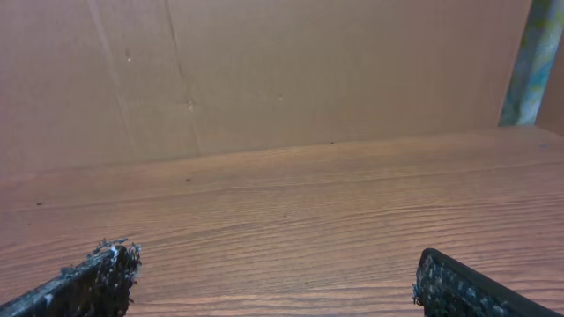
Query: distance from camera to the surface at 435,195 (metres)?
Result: 0.417
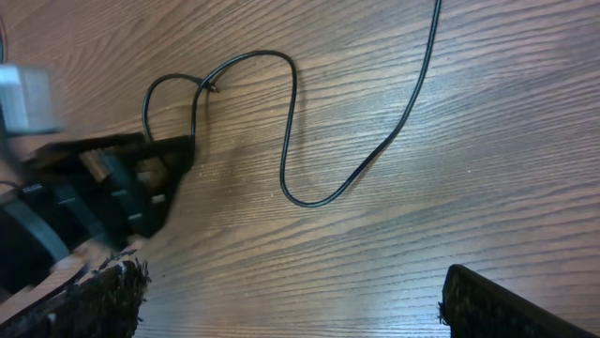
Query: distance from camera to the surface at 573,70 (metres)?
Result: 0.236
